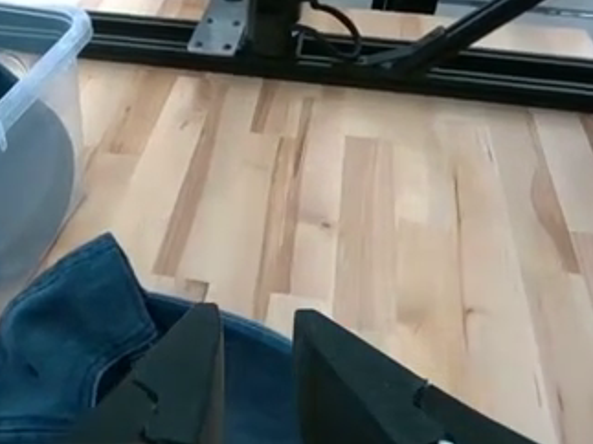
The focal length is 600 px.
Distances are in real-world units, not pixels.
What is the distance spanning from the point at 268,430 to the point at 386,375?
0.895 ft

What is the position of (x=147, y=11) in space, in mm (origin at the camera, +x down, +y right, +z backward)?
(-253, -179, -698)

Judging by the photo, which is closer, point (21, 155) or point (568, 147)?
point (21, 155)

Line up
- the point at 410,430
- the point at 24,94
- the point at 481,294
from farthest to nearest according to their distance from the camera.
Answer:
the point at 481,294 > the point at 24,94 > the point at 410,430

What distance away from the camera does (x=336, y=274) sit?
44.2 centimetres

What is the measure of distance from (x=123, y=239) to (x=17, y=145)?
12.6 cm

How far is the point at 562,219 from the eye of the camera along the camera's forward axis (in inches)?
19.91

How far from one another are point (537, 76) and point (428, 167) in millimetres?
200

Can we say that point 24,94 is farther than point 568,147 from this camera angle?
No

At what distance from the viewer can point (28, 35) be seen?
0.392 m

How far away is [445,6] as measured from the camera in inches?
36.49

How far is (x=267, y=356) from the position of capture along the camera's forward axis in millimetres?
339

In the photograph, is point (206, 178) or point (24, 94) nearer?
point (24, 94)

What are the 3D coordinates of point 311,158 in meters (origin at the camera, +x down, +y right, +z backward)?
(-0.056, 0.011, -0.534)

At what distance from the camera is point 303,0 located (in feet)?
1.929

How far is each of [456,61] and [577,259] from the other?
0.259m

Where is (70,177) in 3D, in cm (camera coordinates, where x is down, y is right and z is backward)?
(-3.5, -17.3, -43.5)

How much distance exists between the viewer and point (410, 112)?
596 mm

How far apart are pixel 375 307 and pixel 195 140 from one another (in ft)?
0.748

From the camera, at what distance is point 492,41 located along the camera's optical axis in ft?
2.303

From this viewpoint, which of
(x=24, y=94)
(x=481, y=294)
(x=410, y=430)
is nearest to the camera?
(x=410, y=430)

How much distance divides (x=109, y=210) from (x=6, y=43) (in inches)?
5.74

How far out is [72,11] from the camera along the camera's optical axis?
0.381 m
